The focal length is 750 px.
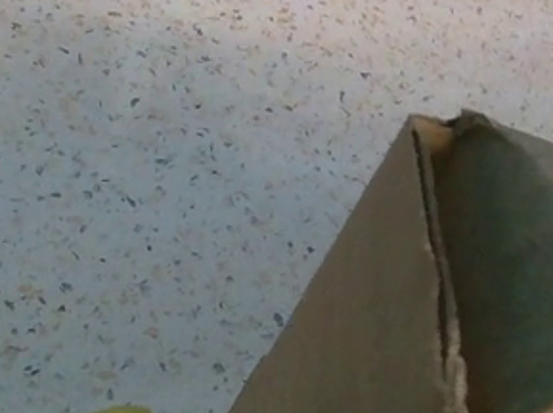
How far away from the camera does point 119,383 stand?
0.705 feet

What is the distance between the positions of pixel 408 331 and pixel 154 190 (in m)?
0.181

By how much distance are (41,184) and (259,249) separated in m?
0.074

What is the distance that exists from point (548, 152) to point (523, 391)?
0.120ft

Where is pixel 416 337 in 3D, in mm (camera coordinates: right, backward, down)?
(14, -75, 13)

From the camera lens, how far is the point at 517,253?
0.258ft

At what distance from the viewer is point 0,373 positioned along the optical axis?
204mm

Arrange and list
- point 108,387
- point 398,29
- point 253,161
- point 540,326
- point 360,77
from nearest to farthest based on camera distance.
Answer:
point 540,326 → point 108,387 → point 253,161 → point 360,77 → point 398,29

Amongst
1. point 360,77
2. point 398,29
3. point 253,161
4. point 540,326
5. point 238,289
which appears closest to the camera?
point 540,326

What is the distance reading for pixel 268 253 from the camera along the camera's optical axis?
0.833ft

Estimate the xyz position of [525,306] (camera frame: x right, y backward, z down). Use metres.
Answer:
(0.024, -0.073, 0.010)

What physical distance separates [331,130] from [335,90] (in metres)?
0.021

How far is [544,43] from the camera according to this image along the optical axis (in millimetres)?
372

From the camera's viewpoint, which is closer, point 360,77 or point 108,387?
point 108,387

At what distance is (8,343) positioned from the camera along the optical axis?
0.208 metres

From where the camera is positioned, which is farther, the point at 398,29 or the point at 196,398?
the point at 398,29

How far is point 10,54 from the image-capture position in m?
0.253

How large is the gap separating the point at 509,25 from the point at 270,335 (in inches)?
8.57

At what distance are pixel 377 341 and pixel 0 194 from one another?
17.5 centimetres

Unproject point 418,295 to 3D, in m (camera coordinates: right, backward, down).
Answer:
(0.015, -0.079, 0.009)

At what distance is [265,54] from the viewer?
0.297m

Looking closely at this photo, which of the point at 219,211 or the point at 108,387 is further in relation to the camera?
the point at 219,211

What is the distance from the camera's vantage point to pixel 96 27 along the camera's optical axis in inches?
10.71
